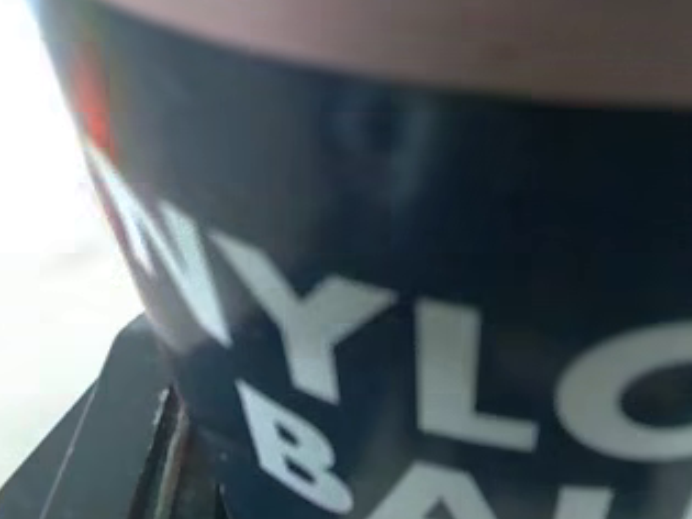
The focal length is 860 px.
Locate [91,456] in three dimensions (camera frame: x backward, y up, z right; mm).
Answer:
(-64, -14, -19)

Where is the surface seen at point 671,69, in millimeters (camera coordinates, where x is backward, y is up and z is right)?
(-37, 8, 14)

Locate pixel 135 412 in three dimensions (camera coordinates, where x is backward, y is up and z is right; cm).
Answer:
(-6.7, -1.2, -1.6)

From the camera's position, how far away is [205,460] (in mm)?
66

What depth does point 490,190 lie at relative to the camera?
0.137 feet

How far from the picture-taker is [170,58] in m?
0.044

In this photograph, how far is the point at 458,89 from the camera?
0.128ft

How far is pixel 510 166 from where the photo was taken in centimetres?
4.1

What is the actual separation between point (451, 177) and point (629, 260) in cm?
1.0

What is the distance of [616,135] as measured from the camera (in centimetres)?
3.9

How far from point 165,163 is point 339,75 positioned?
0.046 feet

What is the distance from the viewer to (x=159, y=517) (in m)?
0.062

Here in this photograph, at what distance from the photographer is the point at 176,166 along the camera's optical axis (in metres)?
0.049

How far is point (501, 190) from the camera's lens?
42mm
